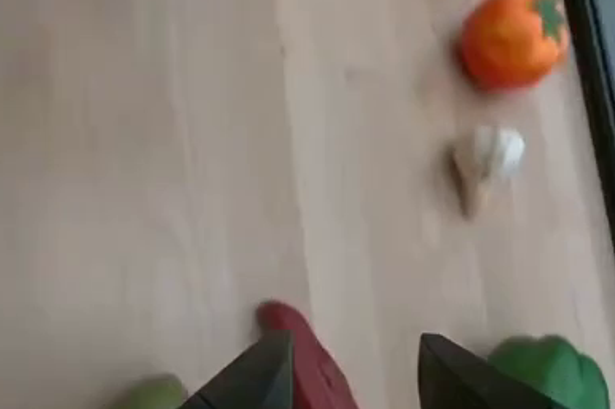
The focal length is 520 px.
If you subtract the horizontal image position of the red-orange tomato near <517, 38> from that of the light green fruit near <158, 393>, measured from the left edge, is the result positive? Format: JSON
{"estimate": "no"}
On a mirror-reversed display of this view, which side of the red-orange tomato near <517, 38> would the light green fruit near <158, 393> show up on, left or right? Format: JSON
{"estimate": "right"}
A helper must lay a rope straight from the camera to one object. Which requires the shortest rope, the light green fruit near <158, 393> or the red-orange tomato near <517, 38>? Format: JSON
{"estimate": "the light green fruit"}
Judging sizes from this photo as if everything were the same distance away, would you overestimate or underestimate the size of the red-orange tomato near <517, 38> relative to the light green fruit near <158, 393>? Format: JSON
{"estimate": "underestimate"}
